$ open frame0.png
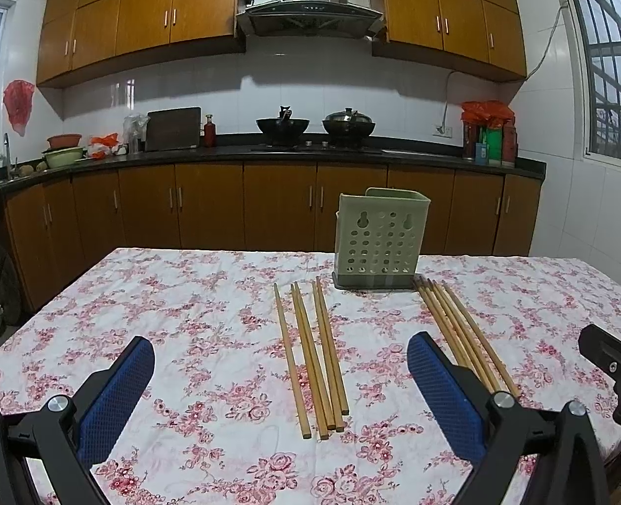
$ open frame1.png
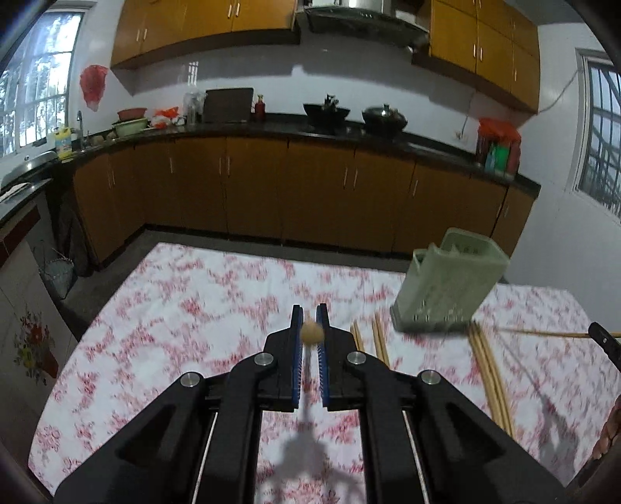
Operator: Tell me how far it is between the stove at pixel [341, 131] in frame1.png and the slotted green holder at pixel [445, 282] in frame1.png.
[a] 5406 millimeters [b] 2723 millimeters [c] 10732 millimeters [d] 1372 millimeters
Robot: d
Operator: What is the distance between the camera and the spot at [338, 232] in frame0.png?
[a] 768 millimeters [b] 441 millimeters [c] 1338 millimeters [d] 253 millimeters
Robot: b
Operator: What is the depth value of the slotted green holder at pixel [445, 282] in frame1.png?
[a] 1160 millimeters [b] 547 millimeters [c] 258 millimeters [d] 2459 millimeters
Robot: c
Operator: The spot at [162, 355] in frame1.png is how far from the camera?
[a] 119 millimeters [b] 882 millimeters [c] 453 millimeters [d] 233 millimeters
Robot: d
